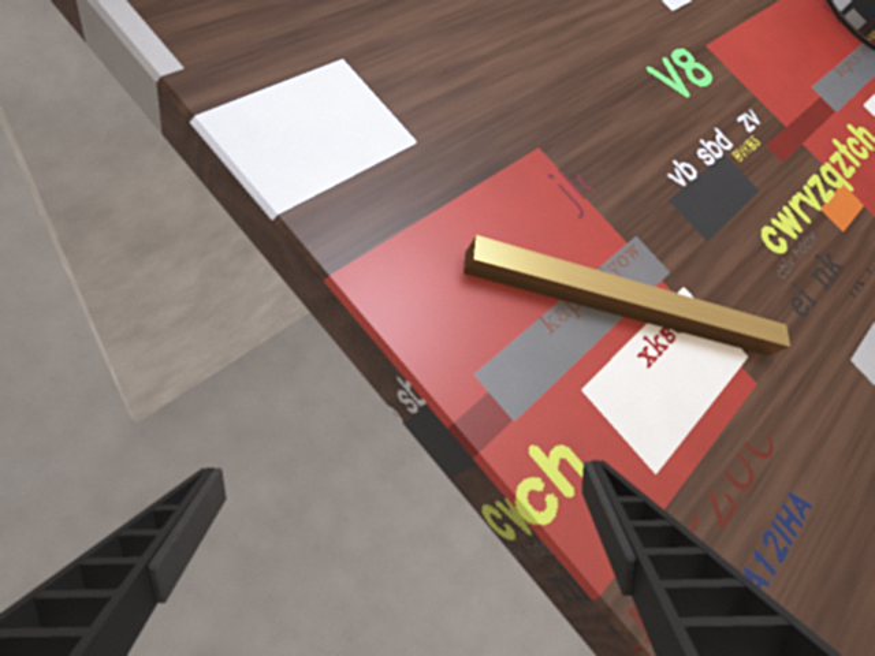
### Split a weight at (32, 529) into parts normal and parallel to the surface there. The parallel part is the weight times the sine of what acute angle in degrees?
Approx. 0 degrees

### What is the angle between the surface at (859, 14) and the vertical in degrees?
Approx. 0 degrees

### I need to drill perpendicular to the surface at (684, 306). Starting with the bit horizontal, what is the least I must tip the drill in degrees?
Approx. 90 degrees

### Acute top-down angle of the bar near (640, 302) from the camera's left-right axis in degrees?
Approx. 6 degrees

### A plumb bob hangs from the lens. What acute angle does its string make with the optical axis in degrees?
Approx. 31 degrees

